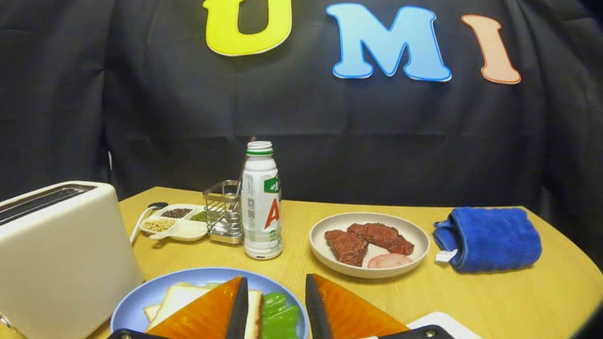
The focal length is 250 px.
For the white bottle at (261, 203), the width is 5.9 cm.
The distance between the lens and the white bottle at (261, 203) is 37.7 cm.
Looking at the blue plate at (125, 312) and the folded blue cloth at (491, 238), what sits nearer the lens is the blue plate.
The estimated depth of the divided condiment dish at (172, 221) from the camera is 50.4 cm.
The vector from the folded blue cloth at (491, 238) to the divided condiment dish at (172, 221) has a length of 60.3 cm.
